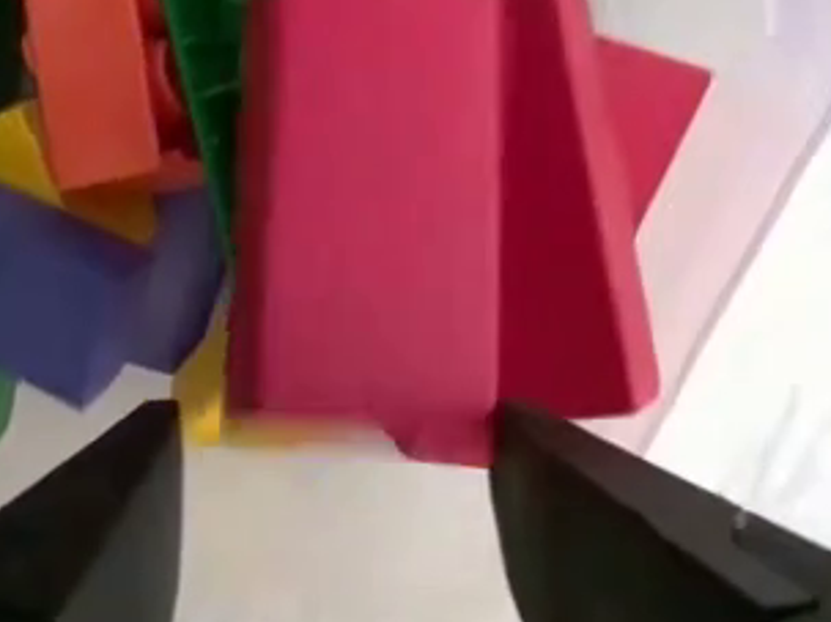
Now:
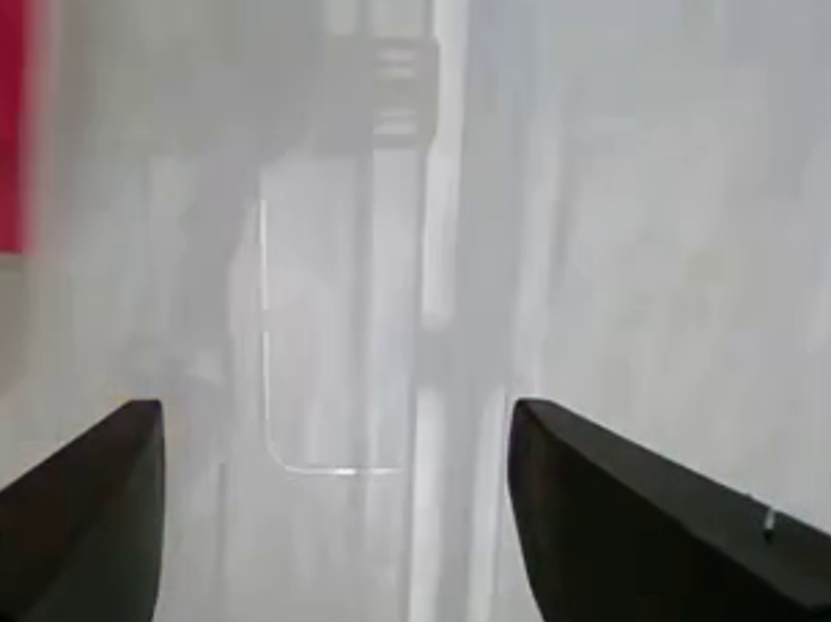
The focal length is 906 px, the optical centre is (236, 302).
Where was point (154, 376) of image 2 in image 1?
hidden
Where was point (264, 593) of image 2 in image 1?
out of view
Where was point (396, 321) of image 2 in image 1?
hidden
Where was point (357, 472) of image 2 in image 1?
out of view
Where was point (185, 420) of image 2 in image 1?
hidden
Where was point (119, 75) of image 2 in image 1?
hidden
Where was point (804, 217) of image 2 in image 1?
out of view
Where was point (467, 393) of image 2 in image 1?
out of view
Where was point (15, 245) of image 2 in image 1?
hidden
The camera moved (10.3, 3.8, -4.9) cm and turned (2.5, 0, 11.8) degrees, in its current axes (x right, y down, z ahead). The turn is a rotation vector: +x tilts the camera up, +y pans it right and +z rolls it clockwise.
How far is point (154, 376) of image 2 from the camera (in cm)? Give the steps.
Same point in image 1: hidden, so can't triangulate
Depth by eye ≈ 26.6 cm
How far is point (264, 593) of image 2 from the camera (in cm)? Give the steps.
Same point in image 1: out of view, so can't triangulate
Depth by eye ≈ 28.9 cm
